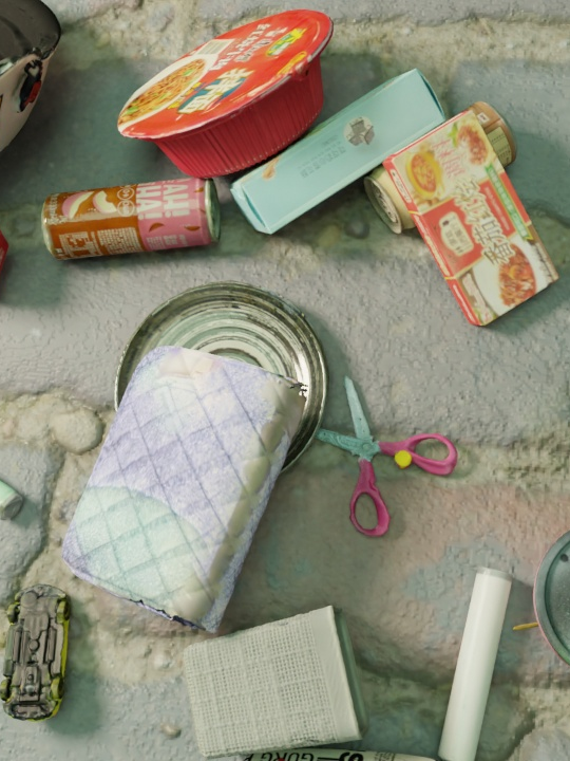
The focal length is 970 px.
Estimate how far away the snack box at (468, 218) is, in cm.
76.2
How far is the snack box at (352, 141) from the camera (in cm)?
80.0
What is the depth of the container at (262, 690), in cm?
69.9
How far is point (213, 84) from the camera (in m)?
0.771
